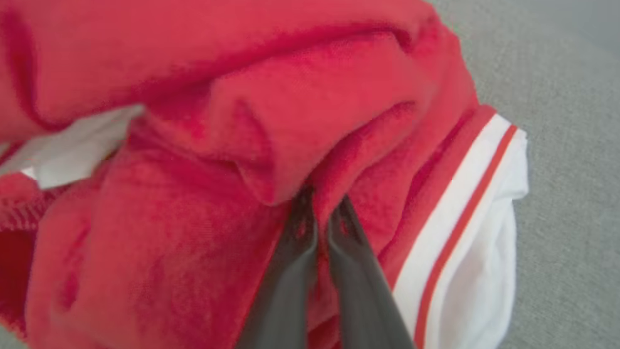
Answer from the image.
The spot at pixel [572, 154] is how far from the camera, in inches? The depth is 6.5 inches.
Is it the spot at pixel [481, 111] or the spot at pixel [427, 292] that's farther from the camera? The spot at pixel [481, 111] is the farther one.
Find the real distance, not the image one, between the spot at pixel [607, 166] and the spot at pixel [427, 292]. Give it in inches. I'd say 6.0 inches.
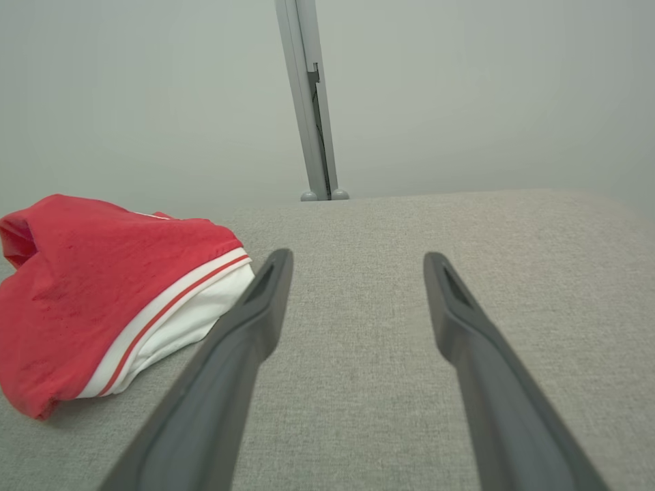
The garment at [104, 299] is how far from the camera, in inches? The depth is 9.3 inches.
Is it the spot at pixel [513, 127] or the spot at pixel [18, 151] that's farther from the camera? The spot at pixel [18, 151] is the farther one.
Find the real distance, not the image one, between the spot at pixel [18, 456] and the garment at [104, 299]. Give it in inches. I'd say 4.2 inches.
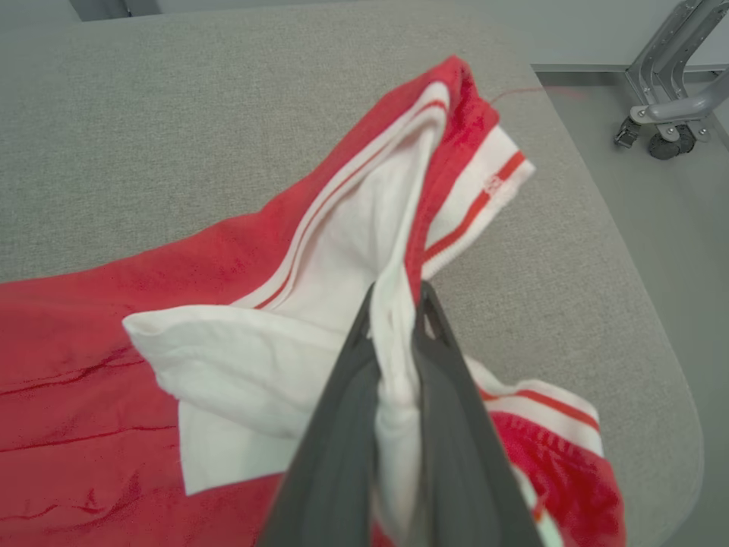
The garment at [35, 364] is how far from the camera, in inches? The depth is 7.5 inches.
Is it the spot at pixel [715, 417] or the spot at pixel [328, 105] that's farther from the camera? The spot at pixel [715, 417] is the farther one.
Find the real distance, not the image one, between the garment at [35, 364] and the spot at pixel [221, 71]. Give it in inches. I'd say 9.1 inches.
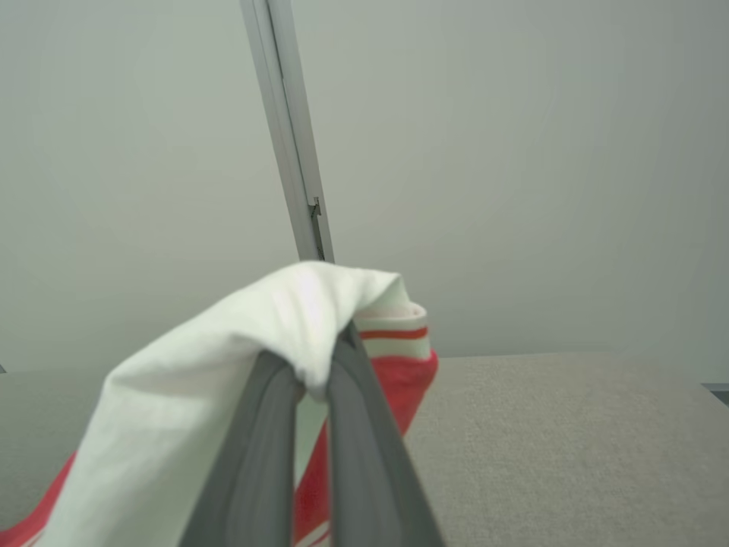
The spot at pixel [125, 36] is how far from the camera, in inches? The depth is 20.5 inches.
Is it the spot at pixel [76, 354] or the spot at pixel [478, 251] that's farther from the camera? The spot at pixel [76, 354] is the farther one.
Find the real distance, not the image one, between the spot at pixel [478, 251] and the spot at pixel [112, 79]. Give it in inches. I'd say 26.4 inches.
